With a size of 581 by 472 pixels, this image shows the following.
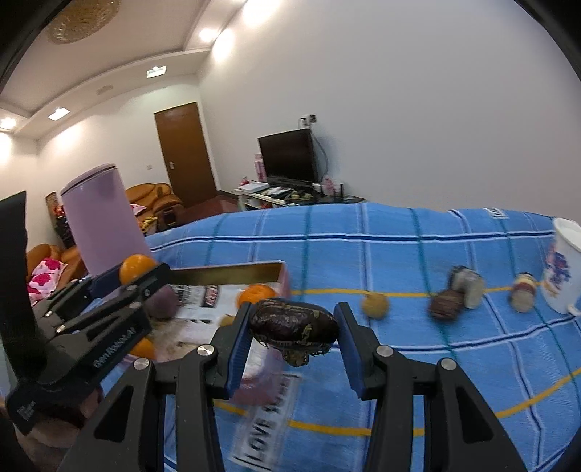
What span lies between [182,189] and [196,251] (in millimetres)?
4109

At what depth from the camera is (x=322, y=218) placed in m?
0.316

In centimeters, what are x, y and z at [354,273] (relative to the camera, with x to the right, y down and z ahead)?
(7.5, 2.8, 26.9)

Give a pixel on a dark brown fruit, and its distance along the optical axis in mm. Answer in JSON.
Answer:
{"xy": [445, 308], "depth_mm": 174}

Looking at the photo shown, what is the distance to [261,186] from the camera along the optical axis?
216.1 cm

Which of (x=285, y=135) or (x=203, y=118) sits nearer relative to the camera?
(x=285, y=135)

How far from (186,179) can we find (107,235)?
4.134 m

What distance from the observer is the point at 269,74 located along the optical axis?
1.653 m

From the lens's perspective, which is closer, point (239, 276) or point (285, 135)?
point (239, 276)

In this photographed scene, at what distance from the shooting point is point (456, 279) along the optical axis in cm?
19.1

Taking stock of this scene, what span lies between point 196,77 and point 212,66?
1.060 m

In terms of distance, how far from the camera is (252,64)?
1.745m

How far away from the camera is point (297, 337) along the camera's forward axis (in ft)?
0.306

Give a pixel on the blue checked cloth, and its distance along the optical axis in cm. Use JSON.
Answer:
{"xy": [399, 254], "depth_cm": 26.3}

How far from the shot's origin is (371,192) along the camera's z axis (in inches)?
56.40

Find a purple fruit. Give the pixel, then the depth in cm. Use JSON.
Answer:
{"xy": [164, 304], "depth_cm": 23.8}

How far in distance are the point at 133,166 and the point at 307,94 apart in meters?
3.418

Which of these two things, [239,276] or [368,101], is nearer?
[239,276]

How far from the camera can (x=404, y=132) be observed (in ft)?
3.382

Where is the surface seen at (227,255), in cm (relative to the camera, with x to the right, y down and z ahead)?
(-9.9, 0.7, 32.7)

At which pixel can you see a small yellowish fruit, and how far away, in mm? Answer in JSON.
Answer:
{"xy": [376, 305], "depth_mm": 206}

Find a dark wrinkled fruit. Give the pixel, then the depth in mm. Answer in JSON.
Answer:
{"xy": [293, 325], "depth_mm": 95}
